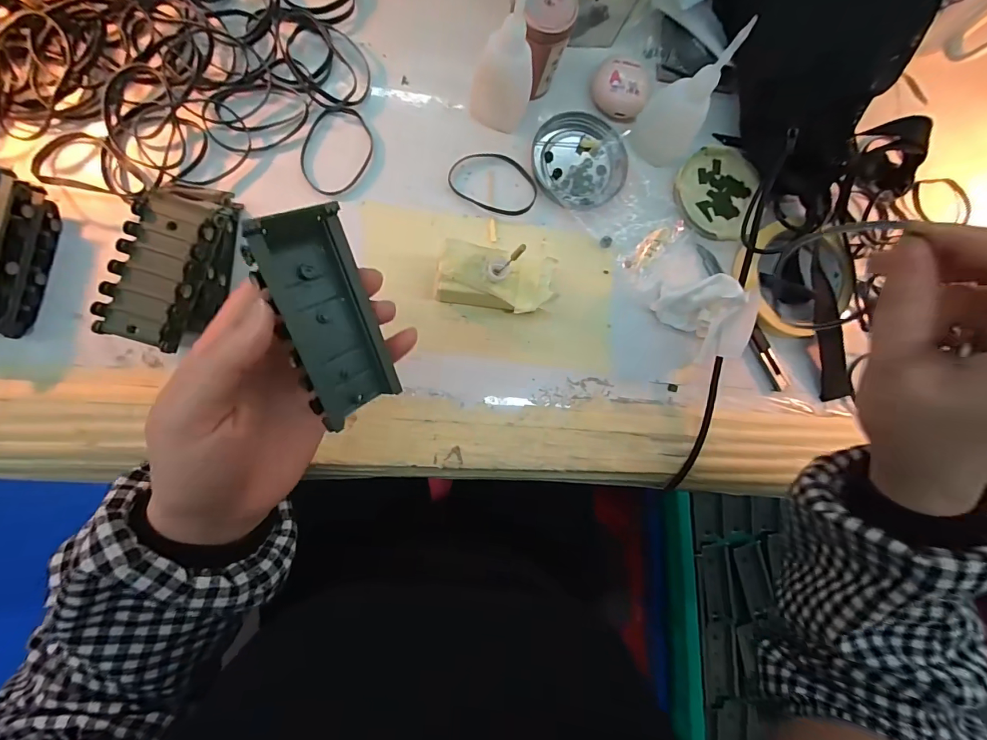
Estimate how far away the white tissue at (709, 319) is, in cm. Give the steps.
Endpoints: (650, 307), (758, 306)
Actual size ≈ 8.4 cm
Apparent size = √((758 - 650)² + (307 - 306)²) = 108 px
Focal length ≈ 420 px
Distance from the camera = focal length × actual size / apparent size = 420 × 8.4 / 108 = 32.7 cm
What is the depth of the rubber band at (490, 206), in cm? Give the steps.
Endpoints: (454, 162), (535, 203)
Actual size ≈ 7.2 cm
Apparent size = √((535 - 454)² + (203 - 162)²) = 91 px
Distance from the camera = focal length × actual size / apparent size = 420 × 7.2 / 91 = 33.2 cm
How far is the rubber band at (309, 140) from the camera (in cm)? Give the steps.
Endpoints: (336, 105), (336, 196)
Actual size ≈ 6.8 cm
Apparent size = 196 - 105 = 91 px
Distance from the camera = focal length × actual size / apparent size = 420 × 6.8 / 91 = 31.4 cm
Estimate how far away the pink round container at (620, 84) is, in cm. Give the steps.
Endpoints: (620, 55), (620, 122)
Actual size ≈ 5.4 cm
Apparent size = 122 - 55 = 67 px
Distance from the camera = focal length × actual size / apparent size = 420 × 5.4 / 67 = 33.9 cm
